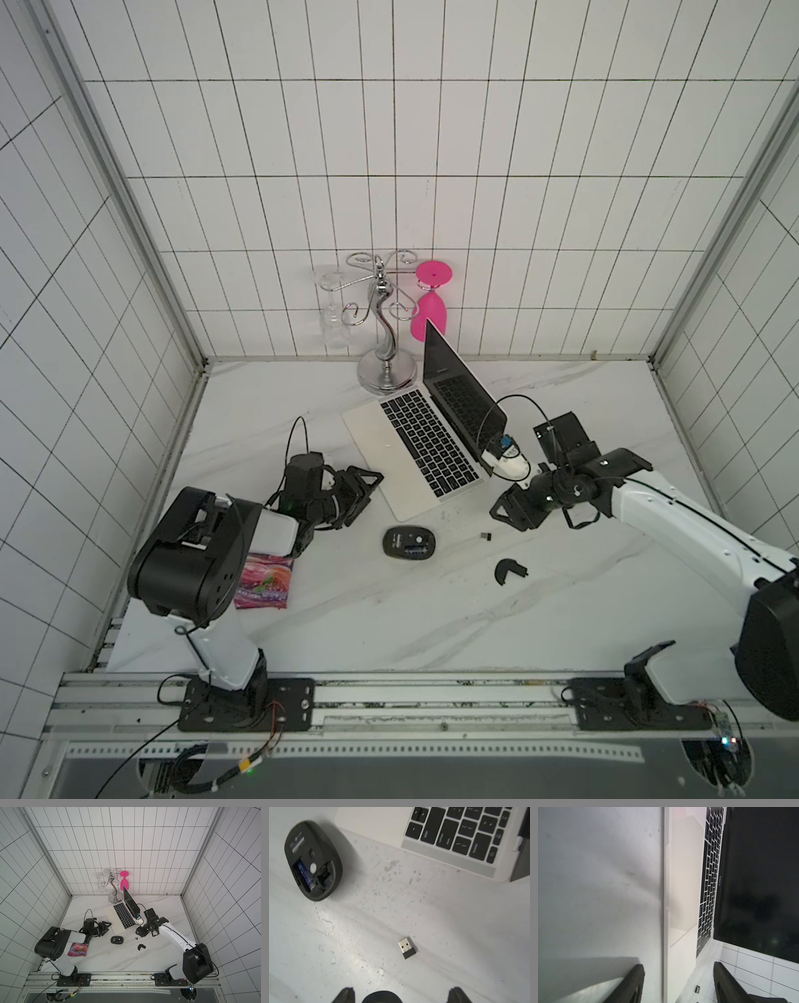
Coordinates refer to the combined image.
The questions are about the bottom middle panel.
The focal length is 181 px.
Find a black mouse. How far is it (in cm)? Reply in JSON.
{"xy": [313, 861], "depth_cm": 21.4}
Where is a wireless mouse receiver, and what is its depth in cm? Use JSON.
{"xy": [407, 948], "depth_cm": 20.6}
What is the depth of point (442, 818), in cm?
21.7
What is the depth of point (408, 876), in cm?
21.8
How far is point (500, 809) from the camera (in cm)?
20.5
